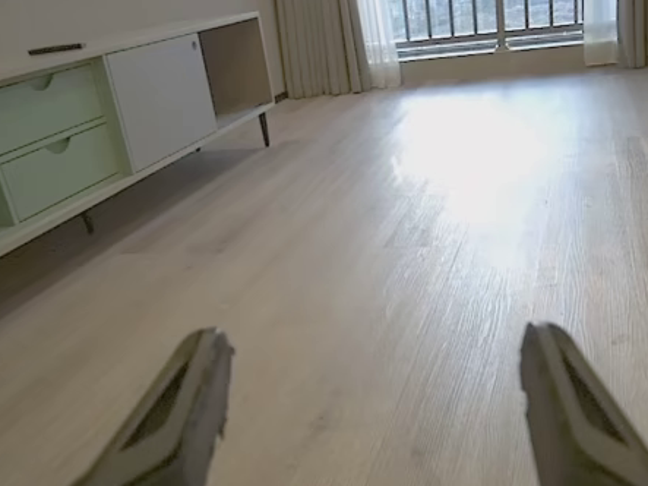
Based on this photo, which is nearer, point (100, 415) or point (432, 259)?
point (100, 415)

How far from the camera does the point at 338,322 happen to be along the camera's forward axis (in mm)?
1353

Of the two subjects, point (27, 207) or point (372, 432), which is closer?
point (372, 432)

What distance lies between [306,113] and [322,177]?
114.0 cm

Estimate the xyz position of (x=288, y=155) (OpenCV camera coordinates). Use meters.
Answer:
(-0.124, -0.309, 2.637)

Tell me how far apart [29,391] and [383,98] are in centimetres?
241.6

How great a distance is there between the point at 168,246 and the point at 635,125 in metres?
1.538

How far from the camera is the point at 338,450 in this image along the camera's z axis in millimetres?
998

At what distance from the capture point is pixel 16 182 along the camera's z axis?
63.11 inches

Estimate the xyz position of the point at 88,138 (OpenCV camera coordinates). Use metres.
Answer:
(-0.575, -0.254, 1.815)

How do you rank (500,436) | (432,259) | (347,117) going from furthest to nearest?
(347,117)
(432,259)
(500,436)

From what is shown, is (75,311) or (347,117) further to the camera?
(347,117)

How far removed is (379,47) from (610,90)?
1.253m

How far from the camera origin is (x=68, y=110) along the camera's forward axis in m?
1.741

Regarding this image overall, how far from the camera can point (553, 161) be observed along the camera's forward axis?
208.4cm

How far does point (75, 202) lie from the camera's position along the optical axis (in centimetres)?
177.5

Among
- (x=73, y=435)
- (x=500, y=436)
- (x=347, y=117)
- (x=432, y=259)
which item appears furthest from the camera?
(x=347, y=117)

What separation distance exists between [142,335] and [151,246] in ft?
1.745

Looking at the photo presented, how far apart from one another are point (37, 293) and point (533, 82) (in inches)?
95.51

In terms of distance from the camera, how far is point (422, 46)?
3.758 meters

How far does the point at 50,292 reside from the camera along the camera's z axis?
173.8cm

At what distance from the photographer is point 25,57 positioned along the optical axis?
1837 millimetres

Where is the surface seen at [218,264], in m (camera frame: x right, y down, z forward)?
(-0.246, 0.054, 1.736)
